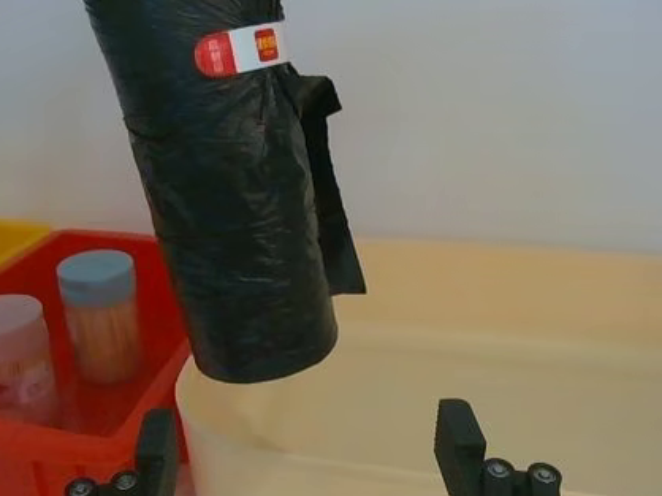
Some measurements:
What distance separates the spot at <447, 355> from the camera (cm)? I'd estimate 47.2 centimetres.
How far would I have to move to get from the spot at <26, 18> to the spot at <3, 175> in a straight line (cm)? Roughly 14.4 centimetres in a straight line.
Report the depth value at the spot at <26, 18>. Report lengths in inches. It's about 19.9 inches away.
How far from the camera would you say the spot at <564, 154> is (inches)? Estimated at 19.2 inches.
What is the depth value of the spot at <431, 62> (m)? I'd estimate 0.476 metres.
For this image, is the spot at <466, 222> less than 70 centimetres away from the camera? Yes.
